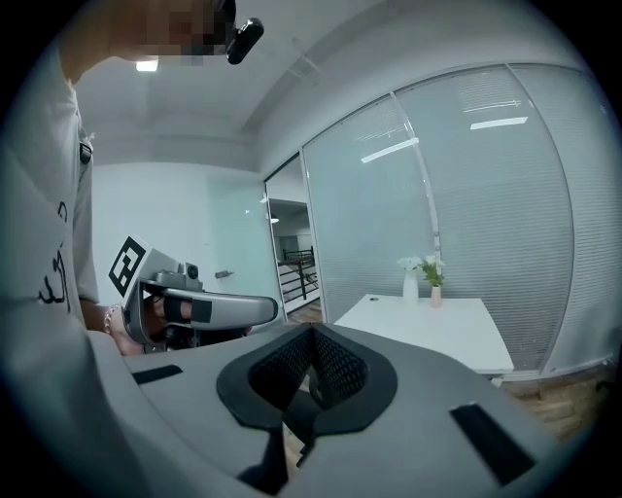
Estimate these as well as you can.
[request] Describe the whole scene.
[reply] This is a fisheye view of an indoor room with white walls and large frosted glass panels with horizontal blinds. A person in a light-coloured top stands on the left with a hand in a grey device, and dark textured gripper jaws fill the lower foreground. Beyond them are flowers in vases on a white surface and an opening with a railing visible through it.
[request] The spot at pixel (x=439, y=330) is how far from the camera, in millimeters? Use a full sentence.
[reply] The image puts the spot at pixel (x=439, y=330) at a depth of 456 mm.
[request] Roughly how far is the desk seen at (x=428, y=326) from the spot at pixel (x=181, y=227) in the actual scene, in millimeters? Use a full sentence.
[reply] The desk seen at (x=428, y=326) and the spot at pixel (x=181, y=227) are 2049 mm apart.
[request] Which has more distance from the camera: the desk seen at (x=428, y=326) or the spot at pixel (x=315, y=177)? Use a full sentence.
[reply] Between the desk seen at (x=428, y=326) and the spot at pixel (x=315, y=177), the one that lies farther from the camera is the spot at pixel (x=315, y=177).
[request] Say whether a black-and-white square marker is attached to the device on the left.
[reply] Yes, it is.
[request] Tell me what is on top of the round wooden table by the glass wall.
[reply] The table by the glass wall is actually white and rectangular, and it holds two vases of flowers.
